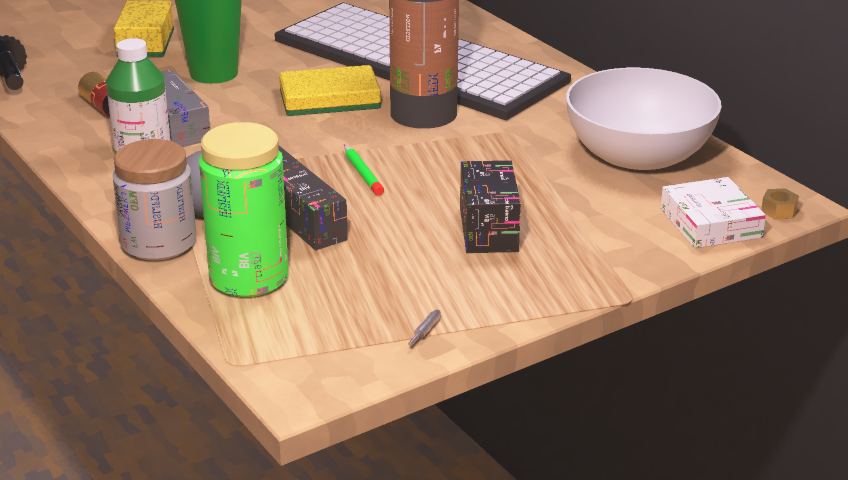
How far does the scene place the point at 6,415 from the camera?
2.596m

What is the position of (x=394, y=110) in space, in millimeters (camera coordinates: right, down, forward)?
(-33, -145, 1654)

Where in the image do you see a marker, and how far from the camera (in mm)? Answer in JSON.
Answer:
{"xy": [364, 171], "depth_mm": 1534}

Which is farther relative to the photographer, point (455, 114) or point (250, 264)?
point (455, 114)

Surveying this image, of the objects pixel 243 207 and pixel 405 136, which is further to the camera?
pixel 405 136

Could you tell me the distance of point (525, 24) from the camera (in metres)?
2.057

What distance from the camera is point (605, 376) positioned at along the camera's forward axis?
2139 millimetres

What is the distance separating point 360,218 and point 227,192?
21.6 cm

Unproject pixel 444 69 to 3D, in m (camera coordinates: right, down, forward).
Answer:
(0.022, -0.187, 1.616)

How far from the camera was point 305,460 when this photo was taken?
98.12 inches

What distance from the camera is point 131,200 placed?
1364 millimetres

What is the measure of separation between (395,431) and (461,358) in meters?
1.315

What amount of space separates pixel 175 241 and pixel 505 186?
318mm

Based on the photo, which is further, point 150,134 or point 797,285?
point 797,285

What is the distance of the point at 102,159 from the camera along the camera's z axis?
1580 mm

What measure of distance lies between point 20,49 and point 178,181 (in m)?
0.485

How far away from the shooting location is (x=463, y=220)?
1.439 meters

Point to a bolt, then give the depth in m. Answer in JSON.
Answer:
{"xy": [12, 61], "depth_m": 1.720}

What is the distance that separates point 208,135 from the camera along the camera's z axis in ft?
4.274
